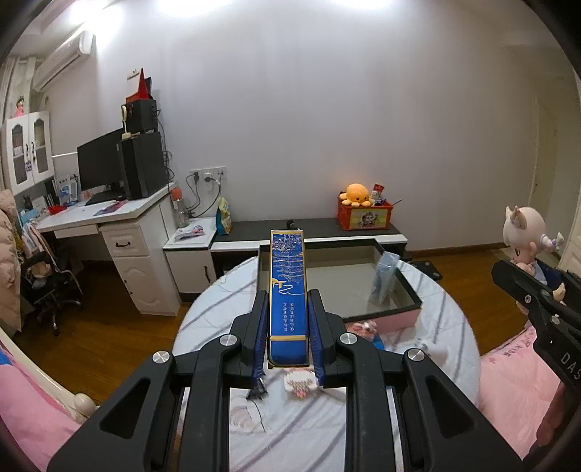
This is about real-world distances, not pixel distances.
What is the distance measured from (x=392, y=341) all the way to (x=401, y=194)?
4.680 ft

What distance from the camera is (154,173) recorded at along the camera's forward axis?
1128 millimetres

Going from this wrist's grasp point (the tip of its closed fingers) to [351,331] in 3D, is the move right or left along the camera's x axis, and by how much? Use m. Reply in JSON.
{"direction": "right", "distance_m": 0.097}

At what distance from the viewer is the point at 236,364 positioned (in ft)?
0.230

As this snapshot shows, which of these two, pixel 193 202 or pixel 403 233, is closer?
pixel 193 202

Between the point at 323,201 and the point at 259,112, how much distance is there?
0.718 meters

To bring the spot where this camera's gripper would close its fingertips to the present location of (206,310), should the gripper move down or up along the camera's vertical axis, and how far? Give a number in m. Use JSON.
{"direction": "down", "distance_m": 0.101}

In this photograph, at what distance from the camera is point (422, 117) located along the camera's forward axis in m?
1.191

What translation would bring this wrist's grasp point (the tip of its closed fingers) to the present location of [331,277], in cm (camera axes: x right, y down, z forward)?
(10.0, 4.9, 34.3)

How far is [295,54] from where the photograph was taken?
100.8 centimetres

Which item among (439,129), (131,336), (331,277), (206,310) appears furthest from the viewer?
(439,129)

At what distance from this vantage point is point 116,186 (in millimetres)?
1220

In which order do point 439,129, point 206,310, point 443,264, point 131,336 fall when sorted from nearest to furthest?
point 206,310
point 131,336
point 439,129
point 443,264

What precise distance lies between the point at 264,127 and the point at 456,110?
1.498m

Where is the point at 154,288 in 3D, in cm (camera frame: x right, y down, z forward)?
(-76.1, 28.9, 112.7)

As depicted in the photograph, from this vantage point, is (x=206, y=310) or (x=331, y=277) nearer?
(x=206, y=310)

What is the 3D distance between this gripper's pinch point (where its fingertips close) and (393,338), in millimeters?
294

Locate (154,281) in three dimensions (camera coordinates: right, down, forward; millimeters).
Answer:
(-742, 237, 1098)

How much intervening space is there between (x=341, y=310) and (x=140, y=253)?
1063 millimetres

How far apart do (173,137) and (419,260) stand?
2.104 m

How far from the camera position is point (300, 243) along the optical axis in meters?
0.133

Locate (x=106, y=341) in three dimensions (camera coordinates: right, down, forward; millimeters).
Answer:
(-1138, 653, 969)

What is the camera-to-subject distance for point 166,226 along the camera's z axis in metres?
1.223

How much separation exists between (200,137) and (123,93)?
0.763 metres

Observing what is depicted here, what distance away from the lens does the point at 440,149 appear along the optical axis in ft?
4.255

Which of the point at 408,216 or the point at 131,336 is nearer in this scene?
the point at 131,336

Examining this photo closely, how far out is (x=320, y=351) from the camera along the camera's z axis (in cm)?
7.4
